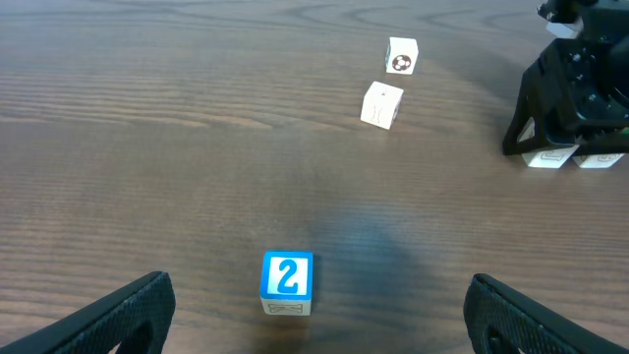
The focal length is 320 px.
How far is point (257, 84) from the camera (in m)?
0.353
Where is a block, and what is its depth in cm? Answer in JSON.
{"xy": [287, 265], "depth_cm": 19.0}
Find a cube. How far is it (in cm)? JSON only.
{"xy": [400, 60], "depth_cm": 36.1}
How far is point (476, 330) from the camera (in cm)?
8.9
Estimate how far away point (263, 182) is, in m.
0.268
